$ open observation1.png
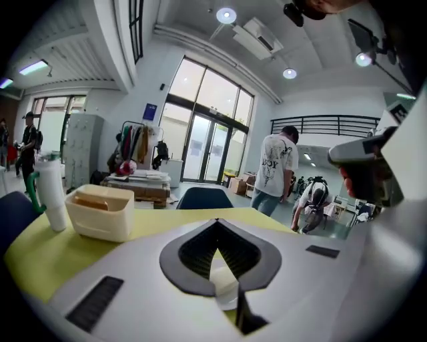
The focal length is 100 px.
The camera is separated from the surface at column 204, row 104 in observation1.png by 3.2m.
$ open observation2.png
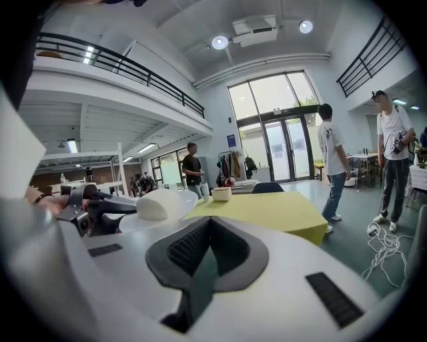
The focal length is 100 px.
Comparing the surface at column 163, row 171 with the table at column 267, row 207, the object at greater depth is the surface at column 163, row 171.
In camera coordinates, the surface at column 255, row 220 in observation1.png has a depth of 0.5m.
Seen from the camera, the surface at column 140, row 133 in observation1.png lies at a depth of 1.9m.
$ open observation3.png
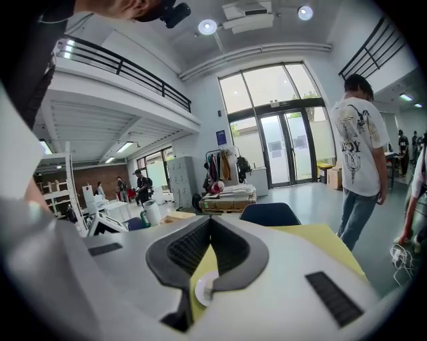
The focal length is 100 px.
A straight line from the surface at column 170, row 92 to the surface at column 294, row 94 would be 4.0m long.
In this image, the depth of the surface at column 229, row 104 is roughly 3.2m.
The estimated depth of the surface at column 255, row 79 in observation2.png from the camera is 3.2m.
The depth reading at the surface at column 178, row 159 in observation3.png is 3.4m.
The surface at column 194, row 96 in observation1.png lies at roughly 2.9m from the camera.
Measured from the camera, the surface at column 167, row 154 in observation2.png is 5.5m away.
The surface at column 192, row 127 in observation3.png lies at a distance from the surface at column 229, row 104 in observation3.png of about 1.6m.
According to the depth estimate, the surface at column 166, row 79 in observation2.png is 2.4m from the camera.
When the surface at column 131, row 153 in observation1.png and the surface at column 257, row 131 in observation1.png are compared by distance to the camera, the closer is the surface at column 131, row 153 in observation1.png.
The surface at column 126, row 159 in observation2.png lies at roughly 4.4m from the camera.
